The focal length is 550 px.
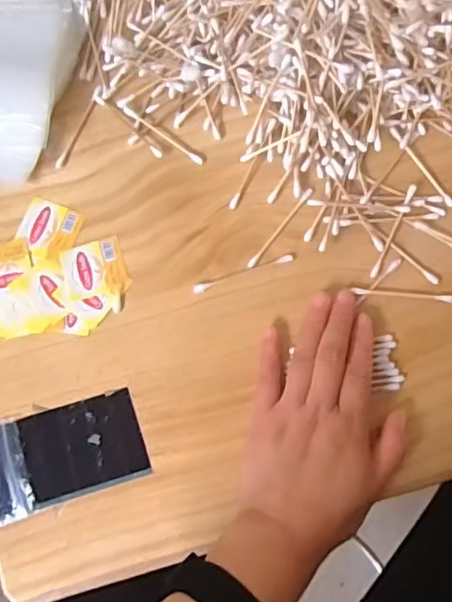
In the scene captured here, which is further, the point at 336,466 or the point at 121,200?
the point at 121,200

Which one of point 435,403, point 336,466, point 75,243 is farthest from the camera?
point 75,243

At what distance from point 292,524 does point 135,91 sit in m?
0.32

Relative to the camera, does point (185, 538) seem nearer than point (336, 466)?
No

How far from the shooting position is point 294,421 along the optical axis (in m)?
0.34

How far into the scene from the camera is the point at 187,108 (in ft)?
1.34

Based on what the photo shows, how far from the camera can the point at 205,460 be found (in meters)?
0.38

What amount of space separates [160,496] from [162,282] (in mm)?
146

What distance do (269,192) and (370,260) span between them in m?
0.09

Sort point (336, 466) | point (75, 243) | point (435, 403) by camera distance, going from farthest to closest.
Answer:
point (75, 243) → point (435, 403) → point (336, 466)

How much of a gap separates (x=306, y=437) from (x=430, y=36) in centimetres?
27.3

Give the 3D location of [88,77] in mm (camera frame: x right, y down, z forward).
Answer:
(-105, -172, 419)

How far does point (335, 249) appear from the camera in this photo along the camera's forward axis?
0.39 metres

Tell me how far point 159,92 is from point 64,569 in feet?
1.11

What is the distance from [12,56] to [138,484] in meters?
0.32

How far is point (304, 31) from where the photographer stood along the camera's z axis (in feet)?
1.17

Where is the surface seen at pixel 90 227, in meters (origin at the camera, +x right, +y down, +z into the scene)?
(-0.099, -0.054, 0.406)

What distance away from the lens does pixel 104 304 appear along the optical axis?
39.5 centimetres

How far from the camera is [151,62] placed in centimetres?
40.7

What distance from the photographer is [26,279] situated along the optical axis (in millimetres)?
400

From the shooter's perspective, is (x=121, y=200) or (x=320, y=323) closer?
(x=320, y=323)

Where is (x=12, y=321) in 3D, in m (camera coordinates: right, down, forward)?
(-0.151, 0.014, 0.398)

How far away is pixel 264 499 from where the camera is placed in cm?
33.8
